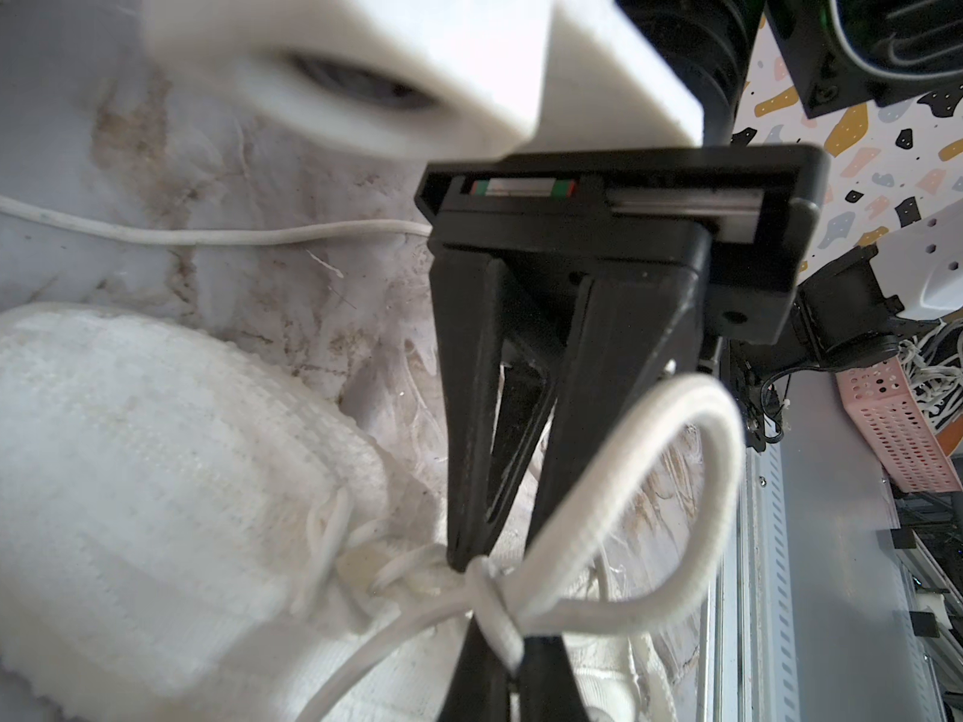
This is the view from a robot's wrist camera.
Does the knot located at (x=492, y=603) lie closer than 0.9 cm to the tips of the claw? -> no
